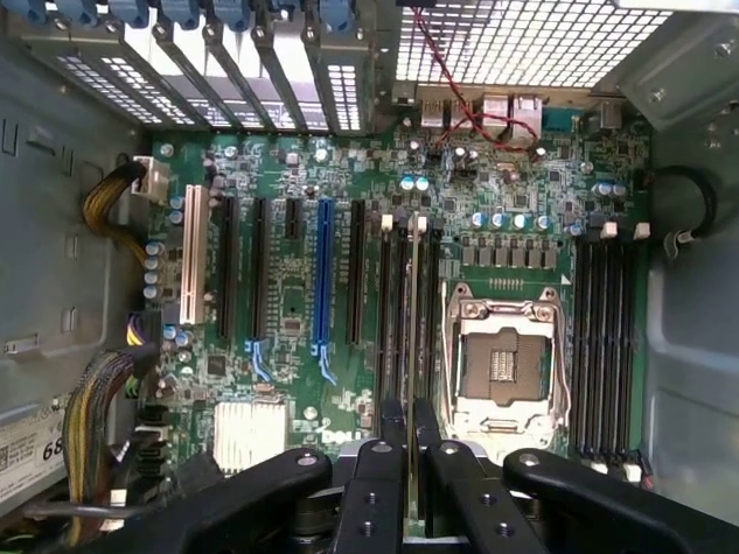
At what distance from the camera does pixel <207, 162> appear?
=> Maybe 0.283 metres.
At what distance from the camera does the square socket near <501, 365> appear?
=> Maybe 0.289 metres.
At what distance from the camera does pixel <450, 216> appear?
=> Maybe 0.294 metres.
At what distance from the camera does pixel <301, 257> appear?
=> Maybe 0.294 metres.
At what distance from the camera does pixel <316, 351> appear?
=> Maybe 0.278 metres.
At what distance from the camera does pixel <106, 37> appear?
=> Maybe 0.187 metres.
